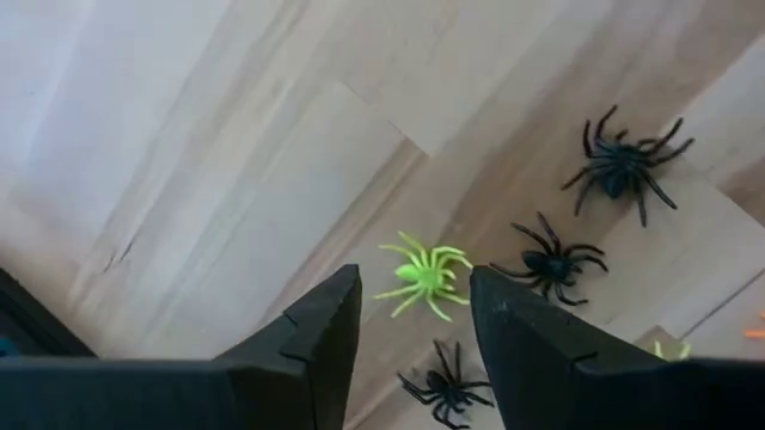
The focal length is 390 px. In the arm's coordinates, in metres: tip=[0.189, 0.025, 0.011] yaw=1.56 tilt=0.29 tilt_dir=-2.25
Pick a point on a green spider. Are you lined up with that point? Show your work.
Green spider: pixel (421, 274)
Spot straight below the gripper: (430, 261)
Error right in the picture ≈ -0.004 m
Error up in the picture ≈ -0.005 m
Picture right, in the arm's axes = (cos(yaw), sin(yaw)) = (cos(1.56), sin(1.56)) = (0.011, 1.000)
Picture up, in the arm's axes = (-sin(yaw), cos(yaw)) = (-1.000, 0.011)
Move = error right × picture right + error up × picture up = -0.004 × (0.011, 1.000) + (-0.005) × (-1.000, 0.011) = (0.005, -0.004) m
Goal = tip + move = (0.189, 0.025) + (0.005, -0.004) = (0.194, 0.021) m
Distance to move = √(0.005² + (-0.004)²) = 0.006 m
Lined up (within 0.02 m)? 0.006 < 0.02, so yes
